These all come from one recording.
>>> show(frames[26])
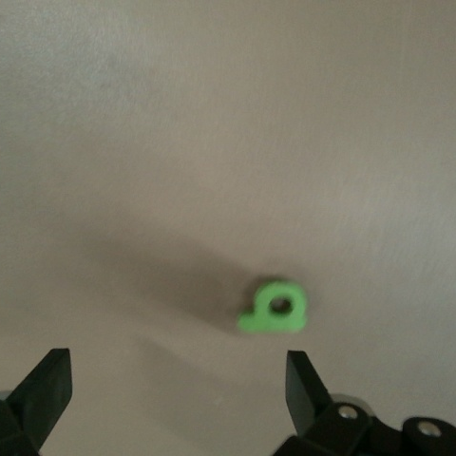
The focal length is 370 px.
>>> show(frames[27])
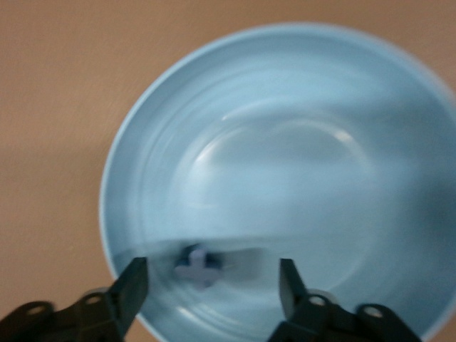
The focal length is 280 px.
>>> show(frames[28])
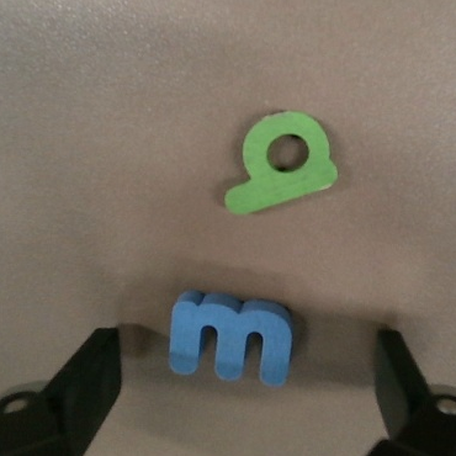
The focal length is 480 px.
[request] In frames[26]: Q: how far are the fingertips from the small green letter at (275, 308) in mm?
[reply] about 56 mm
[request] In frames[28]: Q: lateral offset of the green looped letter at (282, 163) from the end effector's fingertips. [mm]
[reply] right 12 mm
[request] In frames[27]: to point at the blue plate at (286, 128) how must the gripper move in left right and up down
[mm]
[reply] right 42 mm, up 88 mm
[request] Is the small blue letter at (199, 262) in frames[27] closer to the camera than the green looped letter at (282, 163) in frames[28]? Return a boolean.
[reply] false
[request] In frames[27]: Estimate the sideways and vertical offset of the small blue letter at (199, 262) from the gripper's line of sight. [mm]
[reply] left 8 mm, up 8 mm
